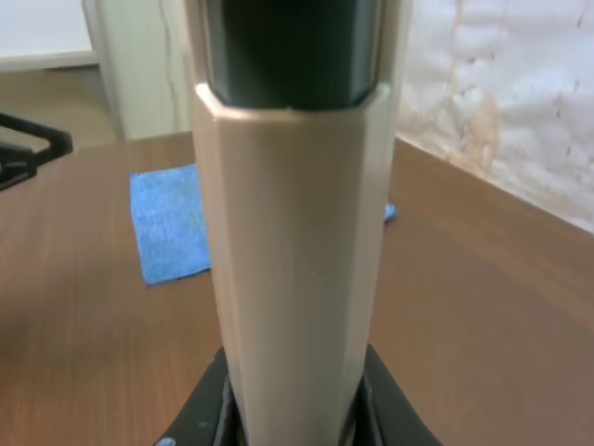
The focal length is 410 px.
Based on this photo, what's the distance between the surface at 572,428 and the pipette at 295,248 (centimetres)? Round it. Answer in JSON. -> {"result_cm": 32}
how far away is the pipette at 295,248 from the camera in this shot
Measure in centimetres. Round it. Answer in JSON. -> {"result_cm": 5}
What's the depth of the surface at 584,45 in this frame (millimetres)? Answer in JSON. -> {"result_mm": 451}
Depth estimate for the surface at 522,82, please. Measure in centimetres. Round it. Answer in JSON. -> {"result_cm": 53}
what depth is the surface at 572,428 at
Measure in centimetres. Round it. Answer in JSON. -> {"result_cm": 27}
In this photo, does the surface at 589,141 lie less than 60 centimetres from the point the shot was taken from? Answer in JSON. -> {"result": true}
